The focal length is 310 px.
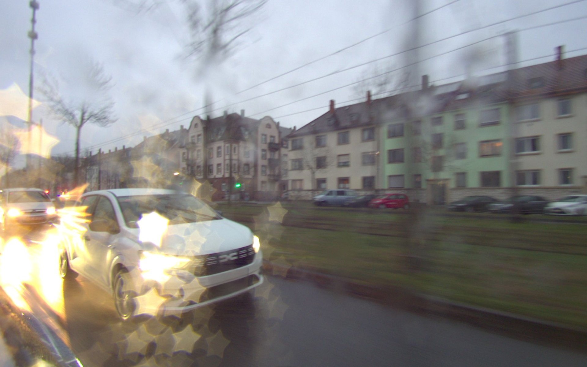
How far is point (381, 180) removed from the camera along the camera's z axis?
1527 inches

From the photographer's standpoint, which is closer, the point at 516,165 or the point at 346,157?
the point at 516,165

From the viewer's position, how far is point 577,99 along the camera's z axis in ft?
88.9

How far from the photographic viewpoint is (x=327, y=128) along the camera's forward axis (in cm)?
4487

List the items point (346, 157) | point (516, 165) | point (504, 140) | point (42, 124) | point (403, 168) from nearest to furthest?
point (516, 165), point (42, 124), point (504, 140), point (403, 168), point (346, 157)

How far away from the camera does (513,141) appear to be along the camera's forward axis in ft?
44.0

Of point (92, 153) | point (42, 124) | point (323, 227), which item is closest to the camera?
point (323, 227)

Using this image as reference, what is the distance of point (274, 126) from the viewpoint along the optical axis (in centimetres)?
6846

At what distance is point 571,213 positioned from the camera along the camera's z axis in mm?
18732

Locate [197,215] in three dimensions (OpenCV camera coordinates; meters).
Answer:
(-1.55, 0.55, 5.16)

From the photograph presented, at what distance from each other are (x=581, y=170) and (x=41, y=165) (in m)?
43.8

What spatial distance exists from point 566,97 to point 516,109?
827 inches

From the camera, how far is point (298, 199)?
47718 millimetres

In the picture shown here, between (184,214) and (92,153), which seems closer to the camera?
(184,214)

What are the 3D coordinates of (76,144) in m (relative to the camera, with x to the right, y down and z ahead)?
(-12.23, -2.12, 17.56)

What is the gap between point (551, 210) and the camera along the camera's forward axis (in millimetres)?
19594

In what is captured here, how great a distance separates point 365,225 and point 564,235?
5792 mm

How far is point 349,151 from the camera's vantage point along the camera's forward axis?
4193 centimetres

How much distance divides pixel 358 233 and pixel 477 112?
3035 cm

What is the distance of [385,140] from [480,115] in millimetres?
10416

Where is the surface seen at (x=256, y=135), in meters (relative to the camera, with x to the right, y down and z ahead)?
(-6.92, -9.63, 63.95)

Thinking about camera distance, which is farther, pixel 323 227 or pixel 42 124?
pixel 42 124

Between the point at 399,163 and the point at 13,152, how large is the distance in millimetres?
43631
